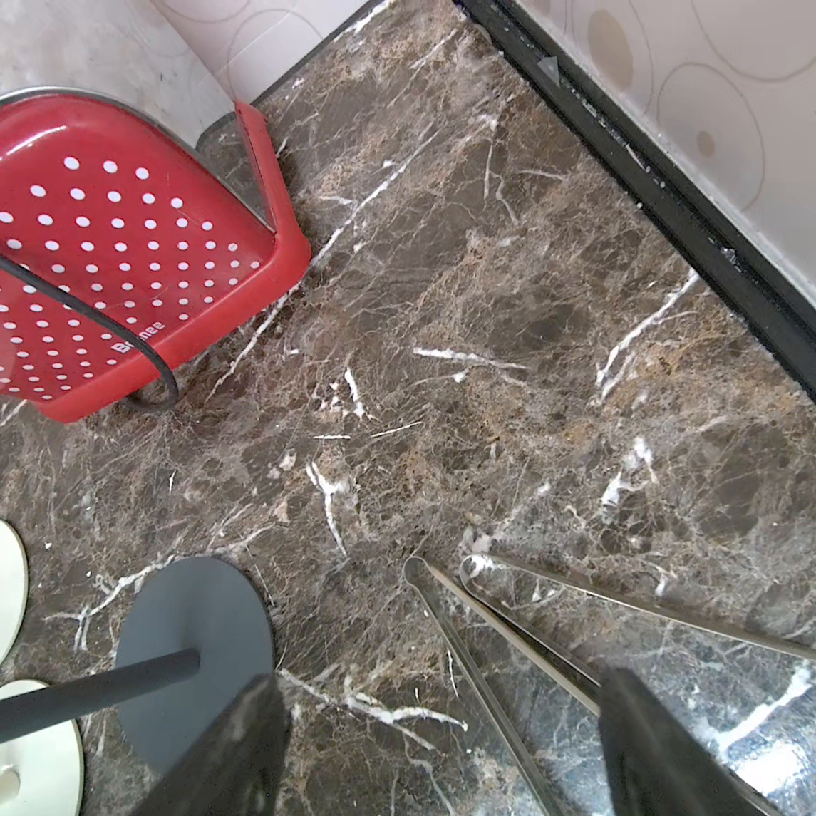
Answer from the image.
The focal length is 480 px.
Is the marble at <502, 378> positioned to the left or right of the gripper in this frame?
right
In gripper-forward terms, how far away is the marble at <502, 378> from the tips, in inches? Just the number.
9.6
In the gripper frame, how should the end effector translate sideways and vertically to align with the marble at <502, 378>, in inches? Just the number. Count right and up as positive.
[1.6, -1.3]
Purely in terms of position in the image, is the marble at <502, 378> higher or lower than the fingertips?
higher
